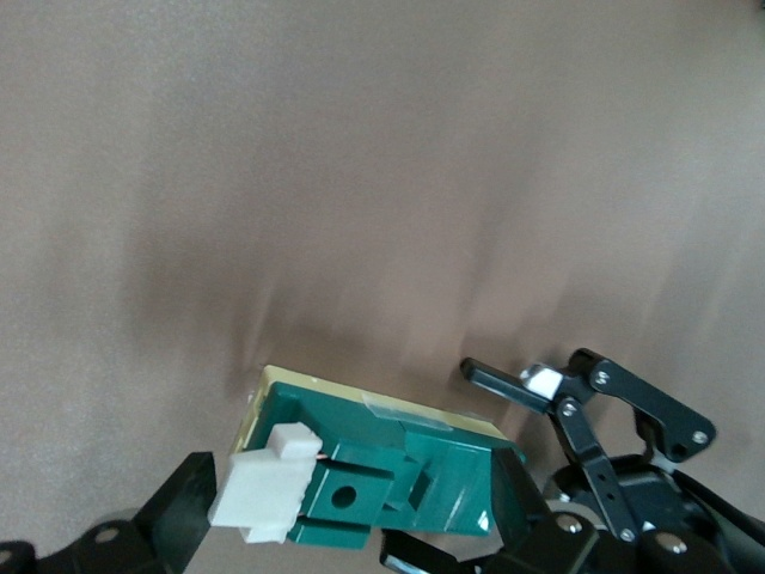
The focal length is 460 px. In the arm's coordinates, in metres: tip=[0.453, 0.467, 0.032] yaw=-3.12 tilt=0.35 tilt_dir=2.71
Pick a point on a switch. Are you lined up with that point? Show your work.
Switch: at (393, 472)
Where the gripper would land: (354, 457)
Offset right in the picture ≈ 0.013 m
Offset up in the picture ≈ -0.005 m
Picture right, in the arm's axes = (cos(yaw), sin(yaw)) = (cos(-3.12), sin(-3.12)) = (-1.000, -0.022)
Picture up, in the arm's axes = (-sin(yaw), cos(yaw)) = (0.022, -1.000)
Move = offset right × picture right + offset up × picture up = 0.013 × (-1.000, -0.022) + (-0.005) × (0.022, -1.000) = (-0.013, 0.005) m
Target = tip + move = (0.453, 0.467) + (-0.013, 0.005) = (0.440, 0.472) m
Distance to move = √((-0.013)² + 0.005²) = 0.014 m
Lined up (within 0.02 m)? 0.014 < 0.02, so yes
